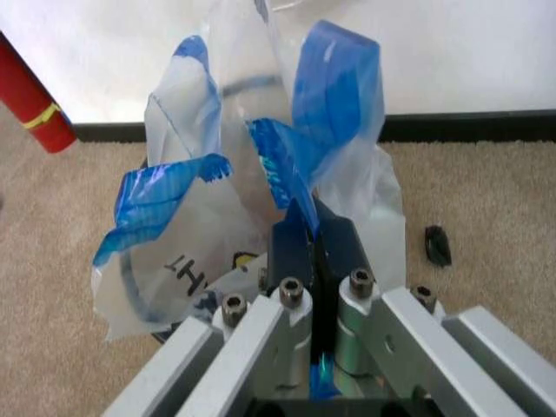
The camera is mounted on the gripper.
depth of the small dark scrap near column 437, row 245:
44.8 cm.
